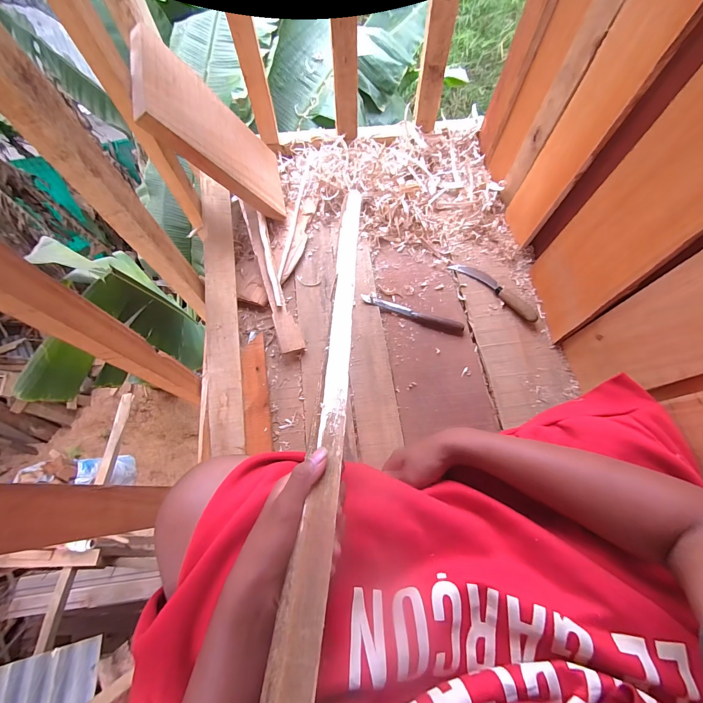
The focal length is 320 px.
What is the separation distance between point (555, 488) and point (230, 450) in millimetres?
466

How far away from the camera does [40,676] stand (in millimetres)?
1002

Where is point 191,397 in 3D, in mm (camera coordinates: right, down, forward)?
(-284, 80, 570)

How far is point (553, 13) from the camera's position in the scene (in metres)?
0.55

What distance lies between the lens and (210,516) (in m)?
0.34

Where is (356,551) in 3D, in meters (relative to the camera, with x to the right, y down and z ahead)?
(0.005, 0.225, 0.367)

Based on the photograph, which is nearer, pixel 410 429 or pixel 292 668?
pixel 292 668

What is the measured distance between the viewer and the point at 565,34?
53.1 centimetres

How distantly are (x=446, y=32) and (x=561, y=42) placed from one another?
24.4 centimetres

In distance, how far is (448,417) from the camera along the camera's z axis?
0.60 meters

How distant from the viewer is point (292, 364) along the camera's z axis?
647mm

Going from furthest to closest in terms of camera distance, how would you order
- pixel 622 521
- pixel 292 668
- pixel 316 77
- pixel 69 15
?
pixel 316 77 → pixel 69 15 → pixel 622 521 → pixel 292 668

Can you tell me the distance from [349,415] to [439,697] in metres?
0.38

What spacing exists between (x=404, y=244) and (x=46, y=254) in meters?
0.89

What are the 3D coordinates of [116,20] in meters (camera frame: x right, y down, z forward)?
(-0.404, -0.570, 0.545)

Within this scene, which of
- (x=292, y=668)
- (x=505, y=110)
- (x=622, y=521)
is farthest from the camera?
(x=505, y=110)

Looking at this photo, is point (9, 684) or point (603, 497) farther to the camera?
point (9, 684)

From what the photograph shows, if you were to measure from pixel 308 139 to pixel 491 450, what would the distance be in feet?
2.77

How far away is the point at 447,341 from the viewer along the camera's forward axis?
66.1 cm

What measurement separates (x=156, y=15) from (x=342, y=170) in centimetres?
184.7

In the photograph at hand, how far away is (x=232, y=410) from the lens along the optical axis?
1.842 ft

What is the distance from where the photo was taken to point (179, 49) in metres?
1.36

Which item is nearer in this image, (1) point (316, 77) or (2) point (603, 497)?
(2) point (603, 497)
